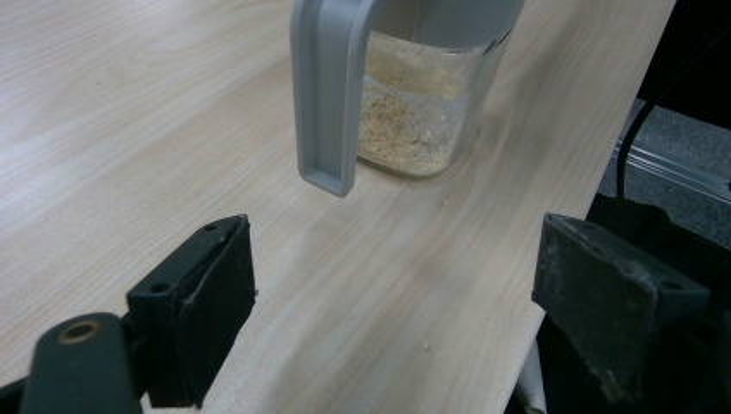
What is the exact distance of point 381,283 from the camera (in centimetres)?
14.5

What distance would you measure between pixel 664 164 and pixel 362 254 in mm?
1266

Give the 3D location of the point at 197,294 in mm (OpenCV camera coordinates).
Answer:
(-31, 16, 68)

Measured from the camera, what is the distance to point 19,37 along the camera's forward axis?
231 mm

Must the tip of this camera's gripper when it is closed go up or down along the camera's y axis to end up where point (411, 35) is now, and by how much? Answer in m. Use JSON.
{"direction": "up", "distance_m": 0.062}

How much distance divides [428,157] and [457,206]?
0.085ft

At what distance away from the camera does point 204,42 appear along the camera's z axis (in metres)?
0.238

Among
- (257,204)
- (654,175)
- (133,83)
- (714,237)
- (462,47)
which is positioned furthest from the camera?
(654,175)

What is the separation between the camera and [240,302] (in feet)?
0.291

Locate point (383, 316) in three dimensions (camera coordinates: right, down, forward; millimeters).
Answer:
(7, 40, 137)

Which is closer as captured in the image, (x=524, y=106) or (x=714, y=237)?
(x=524, y=106)

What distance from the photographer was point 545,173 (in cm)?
18.4

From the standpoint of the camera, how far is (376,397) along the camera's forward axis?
121 millimetres

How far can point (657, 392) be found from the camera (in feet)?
0.212

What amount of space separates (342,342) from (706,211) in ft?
4.064

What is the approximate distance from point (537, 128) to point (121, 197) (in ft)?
0.682

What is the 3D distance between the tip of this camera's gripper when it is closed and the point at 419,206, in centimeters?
5.7

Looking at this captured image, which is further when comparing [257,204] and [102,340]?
[257,204]

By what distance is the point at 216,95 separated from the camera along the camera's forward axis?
0.679 ft

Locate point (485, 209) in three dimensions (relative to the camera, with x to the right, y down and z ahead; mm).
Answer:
(54, 1, 169)

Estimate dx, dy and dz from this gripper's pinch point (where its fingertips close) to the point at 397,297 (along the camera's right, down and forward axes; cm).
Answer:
(0.2, 2.7, 2.9)

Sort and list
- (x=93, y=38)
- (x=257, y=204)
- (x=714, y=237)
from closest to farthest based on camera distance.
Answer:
1. (x=257, y=204)
2. (x=93, y=38)
3. (x=714, y=237)

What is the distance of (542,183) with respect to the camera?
0.589 feet

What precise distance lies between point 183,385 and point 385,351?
7.8cm

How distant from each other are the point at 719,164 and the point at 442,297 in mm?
1378

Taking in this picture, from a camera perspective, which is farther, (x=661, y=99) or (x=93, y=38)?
(x=661, y=99)

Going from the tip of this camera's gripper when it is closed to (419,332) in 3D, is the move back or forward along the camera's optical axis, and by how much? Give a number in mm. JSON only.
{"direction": "forward", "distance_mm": 21}
